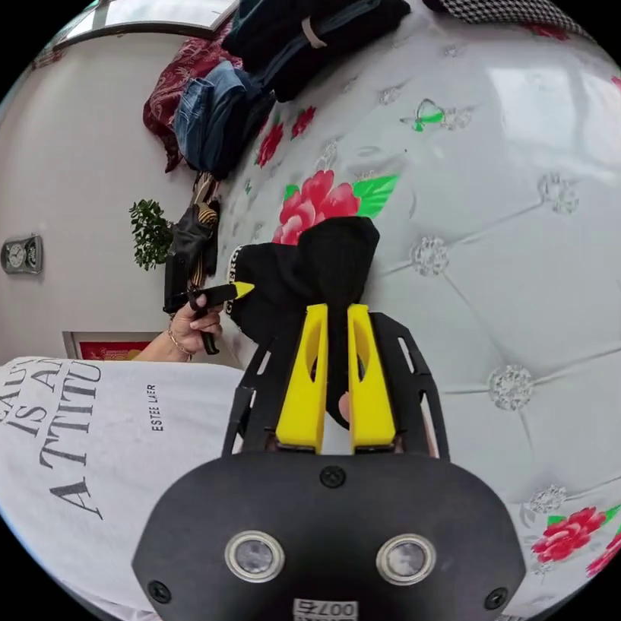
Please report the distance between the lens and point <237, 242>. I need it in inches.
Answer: 22.5
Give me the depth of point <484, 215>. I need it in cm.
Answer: 12.0
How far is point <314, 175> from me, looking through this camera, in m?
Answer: 0.296
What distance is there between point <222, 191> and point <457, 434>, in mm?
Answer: 1093
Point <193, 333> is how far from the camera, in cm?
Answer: 37.2
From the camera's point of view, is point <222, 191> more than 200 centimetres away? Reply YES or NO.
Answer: NO
